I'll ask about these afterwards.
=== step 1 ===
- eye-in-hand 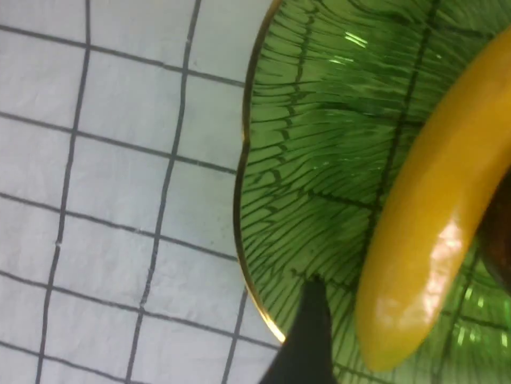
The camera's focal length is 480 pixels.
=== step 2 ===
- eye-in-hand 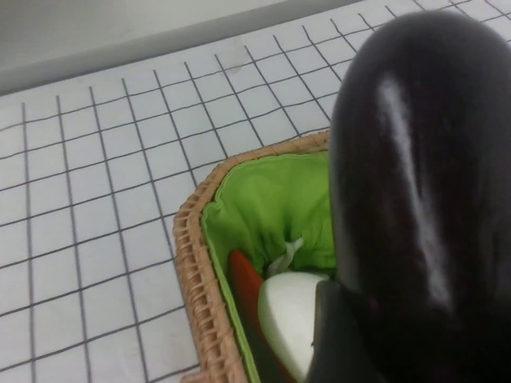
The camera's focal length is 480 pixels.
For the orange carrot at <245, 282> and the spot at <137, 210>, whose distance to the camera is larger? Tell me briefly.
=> The spot at <137, 210> is further.
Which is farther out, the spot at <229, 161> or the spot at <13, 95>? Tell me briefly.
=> The farther one is the spot at <13, 95>.
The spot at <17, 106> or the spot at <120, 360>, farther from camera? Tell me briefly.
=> The spot at <17, 106>, by depth.
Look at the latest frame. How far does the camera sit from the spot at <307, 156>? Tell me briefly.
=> 33.3 centimeters, roughly.
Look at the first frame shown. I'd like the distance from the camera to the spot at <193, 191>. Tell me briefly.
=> 22.7 centimeters or so.
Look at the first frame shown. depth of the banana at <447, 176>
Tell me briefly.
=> Maybe 15.3 centimeters.
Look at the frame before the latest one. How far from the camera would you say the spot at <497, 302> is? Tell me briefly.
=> That's 21.1 centimeters.
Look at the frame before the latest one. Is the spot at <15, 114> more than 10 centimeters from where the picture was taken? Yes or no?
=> Yes.
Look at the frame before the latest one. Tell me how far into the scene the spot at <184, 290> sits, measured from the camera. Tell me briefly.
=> About 23.4 centimeters.
